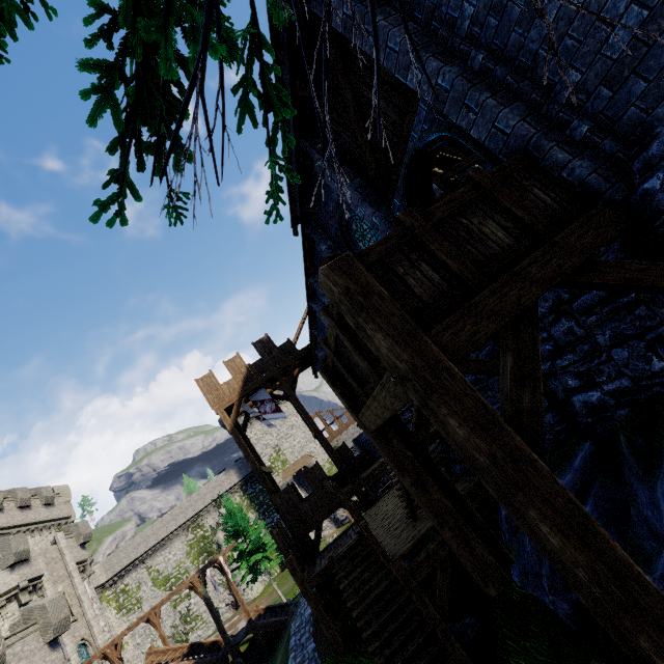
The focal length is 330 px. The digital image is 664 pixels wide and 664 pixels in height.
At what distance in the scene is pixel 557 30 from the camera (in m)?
3.33

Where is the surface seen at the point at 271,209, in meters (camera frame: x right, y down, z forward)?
(-0.52, -1.05, 2.83)

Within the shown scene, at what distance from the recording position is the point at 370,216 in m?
7.14

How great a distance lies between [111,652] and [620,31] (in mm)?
34489

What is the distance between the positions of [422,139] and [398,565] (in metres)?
9.14

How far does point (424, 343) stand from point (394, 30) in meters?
4.39

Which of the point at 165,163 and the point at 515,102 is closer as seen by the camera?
the point at 165,163

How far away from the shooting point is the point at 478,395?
2529 mm

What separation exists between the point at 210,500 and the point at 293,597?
84.0 ft

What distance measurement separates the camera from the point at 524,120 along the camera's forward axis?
12.2 ft

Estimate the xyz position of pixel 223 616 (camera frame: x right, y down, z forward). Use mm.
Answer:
(-14603, 38360, 44719)

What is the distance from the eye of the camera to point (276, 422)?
171ft

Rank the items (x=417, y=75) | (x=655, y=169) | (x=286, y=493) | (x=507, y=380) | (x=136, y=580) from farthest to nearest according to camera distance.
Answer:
(x=136, y=580), (x=286, y=493), (x=417, y=75), (x=655, y=169), (x=507, y=380)

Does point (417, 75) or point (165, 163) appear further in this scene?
point (417, 75)

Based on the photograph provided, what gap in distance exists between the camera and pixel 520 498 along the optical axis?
89.0 inches

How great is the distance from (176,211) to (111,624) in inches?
2470

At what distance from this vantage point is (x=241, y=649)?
2678 cm

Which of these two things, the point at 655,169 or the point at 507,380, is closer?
the point at 507,380

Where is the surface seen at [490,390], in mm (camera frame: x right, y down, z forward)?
(3247, 1203, 6812)

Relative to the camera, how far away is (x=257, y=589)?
1784 inches

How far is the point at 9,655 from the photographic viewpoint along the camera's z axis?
1538 centimetres

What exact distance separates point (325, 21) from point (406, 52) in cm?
369

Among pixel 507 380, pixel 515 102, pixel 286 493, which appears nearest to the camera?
pixel 507 380
